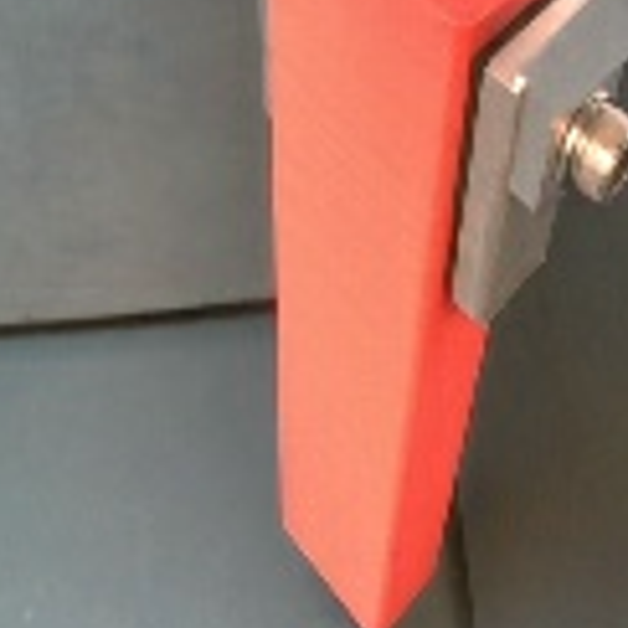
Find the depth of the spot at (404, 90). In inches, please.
Close to 4.7 inches.
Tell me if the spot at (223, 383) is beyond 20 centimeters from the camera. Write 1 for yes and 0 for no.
1
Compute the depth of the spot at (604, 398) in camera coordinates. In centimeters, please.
23.6 centimeters from the camera.
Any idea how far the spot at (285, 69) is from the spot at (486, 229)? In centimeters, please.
roughly 4.0 centimeters
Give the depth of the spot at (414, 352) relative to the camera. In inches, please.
It's 5.8 inches away.
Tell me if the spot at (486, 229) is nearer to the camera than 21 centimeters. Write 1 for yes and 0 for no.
1
